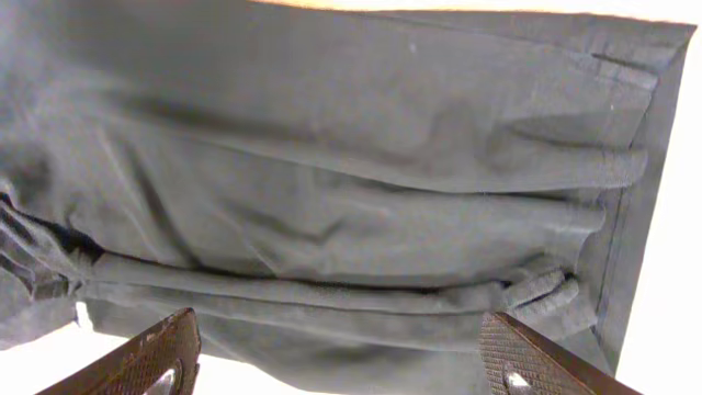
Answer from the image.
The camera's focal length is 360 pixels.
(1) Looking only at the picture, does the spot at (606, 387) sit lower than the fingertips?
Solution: Yes.
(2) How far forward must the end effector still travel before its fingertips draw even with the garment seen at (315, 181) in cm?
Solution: 17.3 centimeters.
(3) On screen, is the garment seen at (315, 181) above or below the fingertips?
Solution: Above.
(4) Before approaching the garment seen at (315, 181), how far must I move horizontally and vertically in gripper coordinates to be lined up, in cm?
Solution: Left: 2.5 centimeters, down: 2.9 centimeters.
